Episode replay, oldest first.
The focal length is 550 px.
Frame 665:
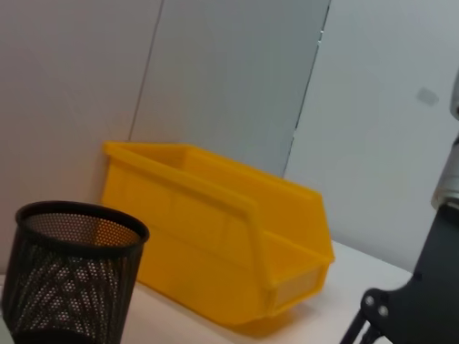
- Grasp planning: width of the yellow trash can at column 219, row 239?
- 23.8 cm.
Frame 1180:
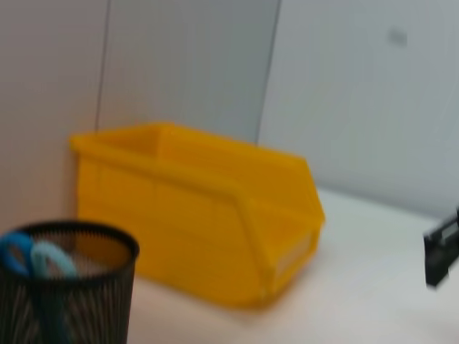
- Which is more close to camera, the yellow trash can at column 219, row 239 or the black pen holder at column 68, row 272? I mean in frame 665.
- The black pen holder.
